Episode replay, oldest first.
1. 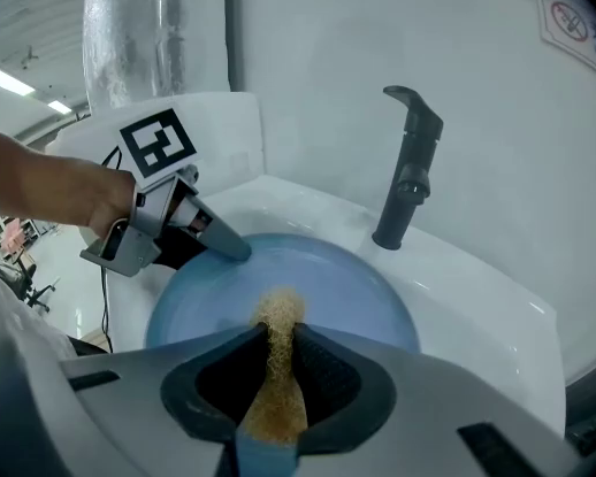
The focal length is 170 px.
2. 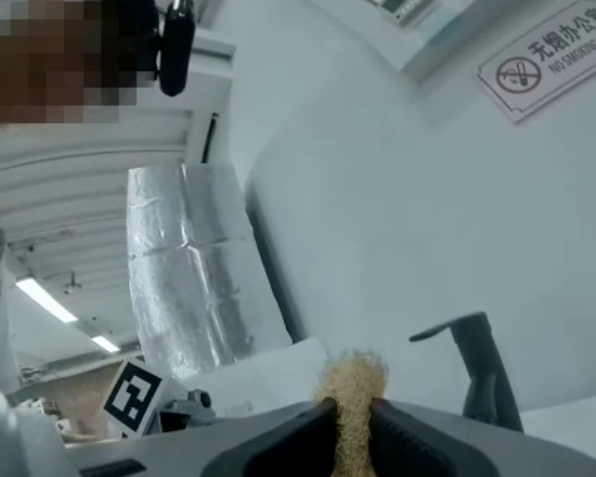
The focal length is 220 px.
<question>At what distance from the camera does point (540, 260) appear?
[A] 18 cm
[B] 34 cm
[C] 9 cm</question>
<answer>[A]</answer>
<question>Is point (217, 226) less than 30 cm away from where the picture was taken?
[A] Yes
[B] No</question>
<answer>[B]</answer>
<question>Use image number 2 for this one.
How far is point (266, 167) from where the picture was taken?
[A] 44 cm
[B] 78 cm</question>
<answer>[B]</answer>
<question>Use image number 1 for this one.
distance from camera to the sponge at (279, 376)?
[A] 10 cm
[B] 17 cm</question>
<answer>[A]</answer>
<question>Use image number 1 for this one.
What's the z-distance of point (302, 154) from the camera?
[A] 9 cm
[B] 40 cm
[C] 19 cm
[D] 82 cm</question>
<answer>[B]</answer>
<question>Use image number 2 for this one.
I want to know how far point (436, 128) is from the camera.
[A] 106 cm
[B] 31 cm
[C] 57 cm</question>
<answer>[B]</answer>
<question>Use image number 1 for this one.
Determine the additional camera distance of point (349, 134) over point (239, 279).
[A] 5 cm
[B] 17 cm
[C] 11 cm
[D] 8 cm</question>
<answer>[C]</answer>
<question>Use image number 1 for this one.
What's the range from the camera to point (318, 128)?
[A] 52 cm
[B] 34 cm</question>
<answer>[B]</answer>
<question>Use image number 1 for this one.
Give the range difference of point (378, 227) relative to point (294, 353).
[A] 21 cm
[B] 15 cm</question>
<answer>[B]</answer>
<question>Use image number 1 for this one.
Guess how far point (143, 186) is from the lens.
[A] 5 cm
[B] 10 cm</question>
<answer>[B]</answer>
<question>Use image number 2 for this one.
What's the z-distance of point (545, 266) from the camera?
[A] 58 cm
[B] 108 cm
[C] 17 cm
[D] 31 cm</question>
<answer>[C]</answer>
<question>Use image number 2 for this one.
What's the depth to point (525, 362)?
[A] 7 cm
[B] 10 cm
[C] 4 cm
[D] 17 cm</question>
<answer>[D]</answer>
